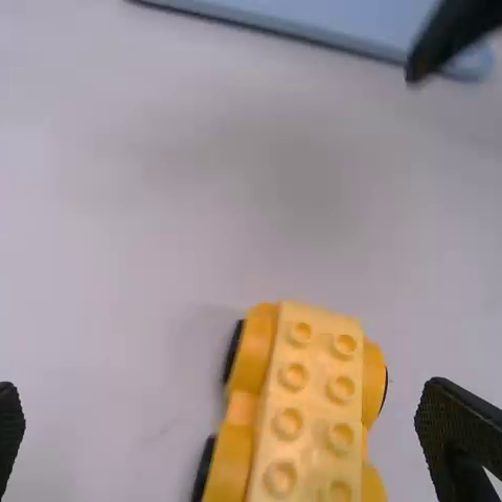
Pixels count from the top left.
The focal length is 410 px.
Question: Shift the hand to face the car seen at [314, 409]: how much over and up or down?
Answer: right by 30 millimeters / down by 30 millimeters

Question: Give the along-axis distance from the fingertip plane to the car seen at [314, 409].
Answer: ~26 millimeters

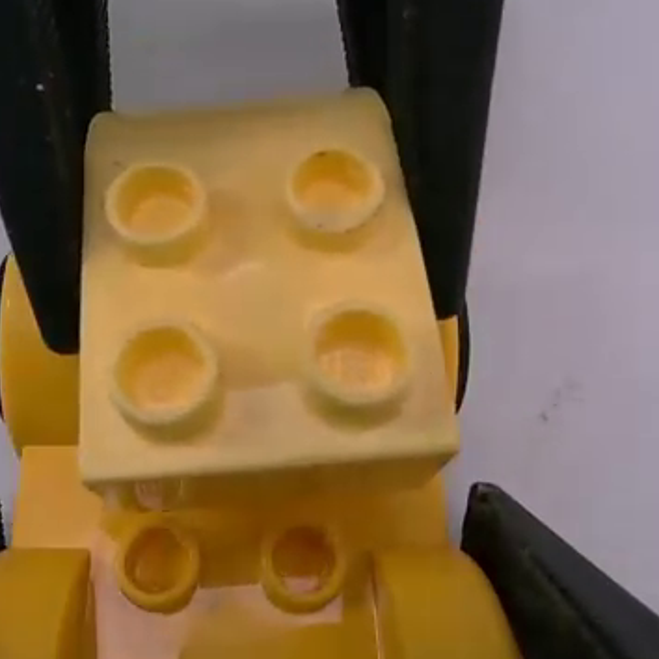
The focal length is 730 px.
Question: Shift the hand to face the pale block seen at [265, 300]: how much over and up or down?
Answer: right by 3 millimeters / up by 39 millimeters

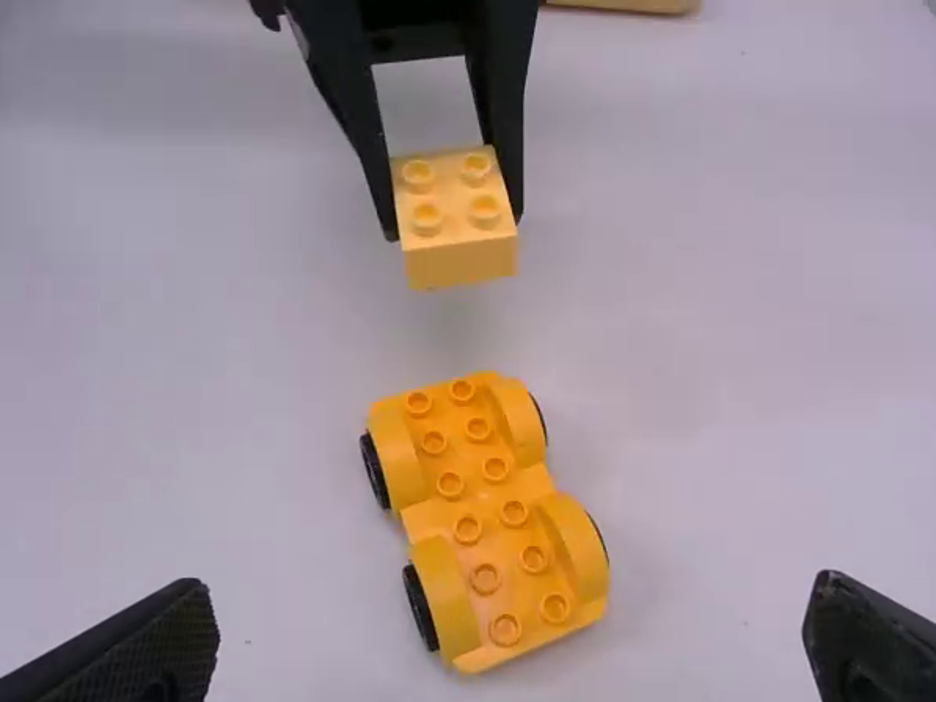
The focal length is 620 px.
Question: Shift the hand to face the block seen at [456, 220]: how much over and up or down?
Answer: left by 15 millimeters / up by 39 millimeters

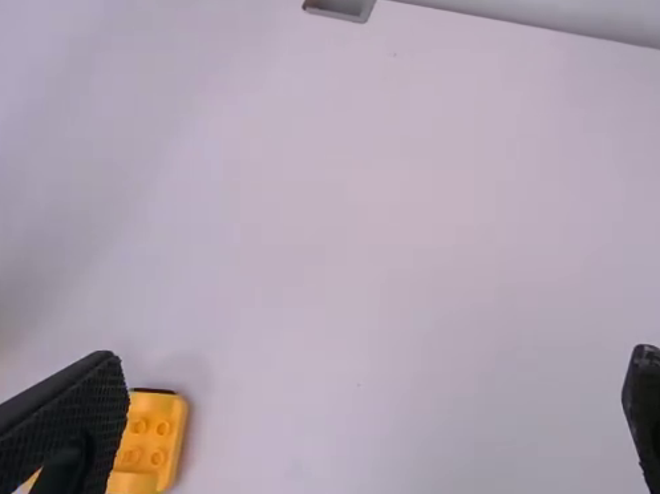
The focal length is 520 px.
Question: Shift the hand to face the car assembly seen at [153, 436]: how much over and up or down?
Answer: left by 132 millimeters / down by 199 millimeters

